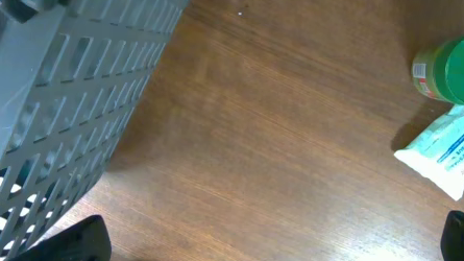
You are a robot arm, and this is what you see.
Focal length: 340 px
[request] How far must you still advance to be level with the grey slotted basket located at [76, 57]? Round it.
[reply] Approximately 0.11 metres.
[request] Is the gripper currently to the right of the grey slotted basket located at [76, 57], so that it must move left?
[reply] Yes.
